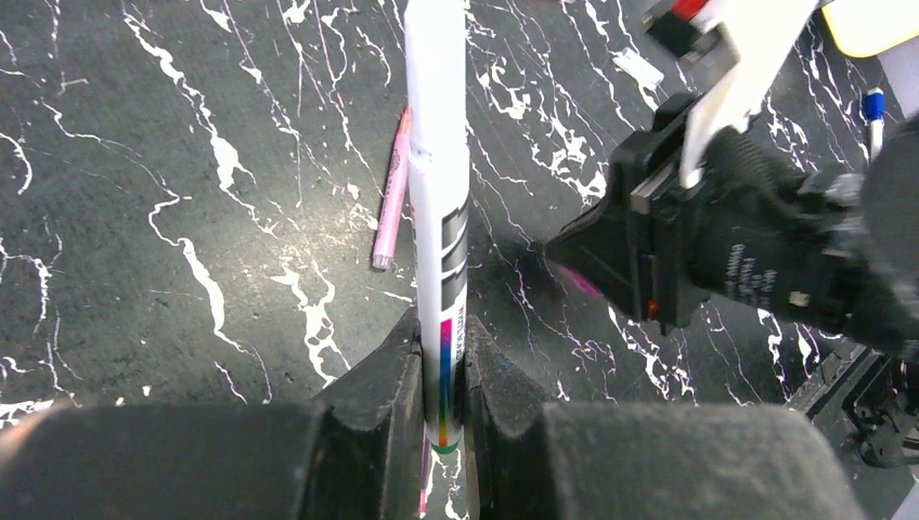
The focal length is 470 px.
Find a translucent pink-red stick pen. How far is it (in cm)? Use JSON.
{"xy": [384, 246], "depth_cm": 26.3}
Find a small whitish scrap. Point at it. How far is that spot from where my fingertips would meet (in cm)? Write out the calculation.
Where the fingertips would meet: at (443, 320), depth ≈ 14.9 cm
Small whitish scrap: at (630, 62), depth ≈ 37.8 cm
Ahead = object depth − fingertip depth = 37.8 − 14.9 = 22.9 cm
Right of the fingertips ≈ 14.8 cm
Down from the fingertips ≈ -18.2 cm
Total distance = √(ahead² + right² + down²) = √(22.9² + 14.8² + (-18.2)²) = 32.8 cm
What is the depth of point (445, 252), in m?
0.083
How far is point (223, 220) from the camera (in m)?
0.240
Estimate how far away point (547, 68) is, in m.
0.344
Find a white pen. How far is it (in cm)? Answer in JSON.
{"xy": [431, 192], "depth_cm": 7.4}
